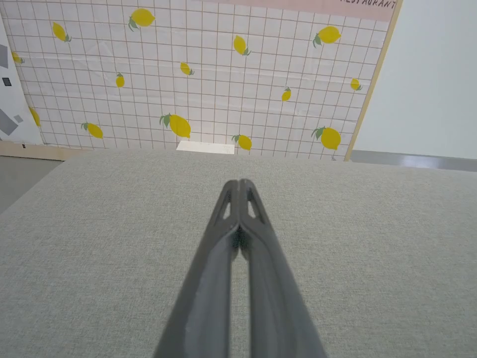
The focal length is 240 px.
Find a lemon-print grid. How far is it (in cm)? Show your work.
Position in the image: (74, 95)
Edge pixels: (19, 68), (368, 85)
Apparent size = √((368 - 19)² + (85 - 68)²) = 349 px
Actual size ≈ 123.6 cm
Distance = focal length · actual size / apparent size = 240 · 123.6 / 349 = 85.0 cm
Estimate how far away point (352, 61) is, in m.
0.802
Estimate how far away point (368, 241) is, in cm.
27.4
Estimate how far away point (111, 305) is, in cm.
20.4
